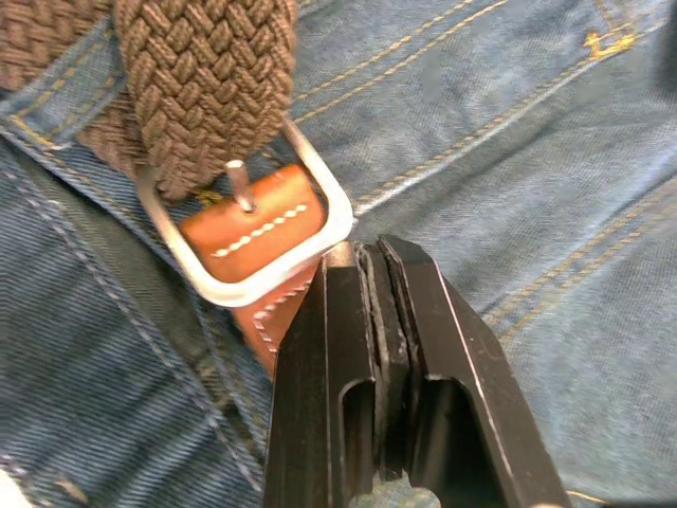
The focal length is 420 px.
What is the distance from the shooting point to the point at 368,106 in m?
0.130

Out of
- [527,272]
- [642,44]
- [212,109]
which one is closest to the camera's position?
[212,109]

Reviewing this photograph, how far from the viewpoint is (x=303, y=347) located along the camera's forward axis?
0.063m

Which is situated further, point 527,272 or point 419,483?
point 527,272

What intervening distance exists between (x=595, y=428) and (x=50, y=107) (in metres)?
0.168

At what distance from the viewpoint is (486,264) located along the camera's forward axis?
0.125 metres

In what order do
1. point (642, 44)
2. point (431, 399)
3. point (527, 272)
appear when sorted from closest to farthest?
point (431, 399), point (527, 272), point (642, 44)

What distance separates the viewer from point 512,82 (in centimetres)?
14.5

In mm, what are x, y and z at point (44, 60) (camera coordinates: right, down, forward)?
(-63, -40, 88)

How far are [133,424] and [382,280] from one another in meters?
0.067

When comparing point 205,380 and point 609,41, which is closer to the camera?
point 205,380

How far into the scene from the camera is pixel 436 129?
13.4cm

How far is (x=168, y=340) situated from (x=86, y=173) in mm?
47

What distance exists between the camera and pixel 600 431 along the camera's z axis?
0.401 ft

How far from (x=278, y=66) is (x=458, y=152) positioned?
0.073 m

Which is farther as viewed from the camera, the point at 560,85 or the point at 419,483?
the point at 560,85

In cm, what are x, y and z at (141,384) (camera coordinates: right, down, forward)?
(-4.6, 3.2, 9.7)

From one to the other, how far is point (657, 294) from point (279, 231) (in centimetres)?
12.8

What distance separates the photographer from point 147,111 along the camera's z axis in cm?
8.2

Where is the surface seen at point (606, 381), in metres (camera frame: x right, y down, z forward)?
(0.083, 0.041, 0.127)

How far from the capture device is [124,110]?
95 millimetres

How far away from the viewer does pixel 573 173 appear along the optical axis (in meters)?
0.141

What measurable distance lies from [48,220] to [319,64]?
8.8 cm
